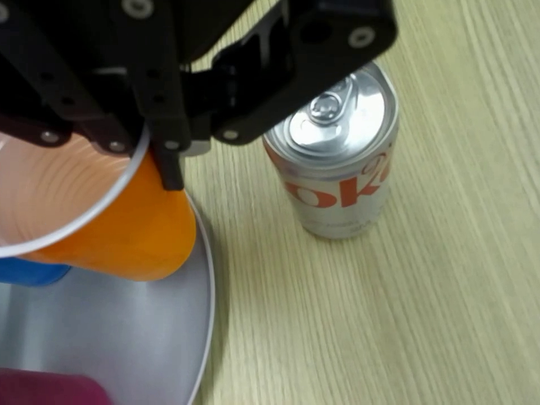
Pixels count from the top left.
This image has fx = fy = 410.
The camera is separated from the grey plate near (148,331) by 0.255m.
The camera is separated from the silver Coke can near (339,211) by 0.201m.
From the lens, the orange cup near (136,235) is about 0.158m away.
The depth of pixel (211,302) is 0.245m.
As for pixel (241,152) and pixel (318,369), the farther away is pixel (241,152).
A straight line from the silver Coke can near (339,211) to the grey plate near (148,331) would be 0.145m long.
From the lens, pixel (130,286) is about 0.268m away.
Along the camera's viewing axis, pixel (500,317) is 0.227m out.
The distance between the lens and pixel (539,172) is 0.251m.
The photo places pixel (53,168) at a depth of 0.198m.
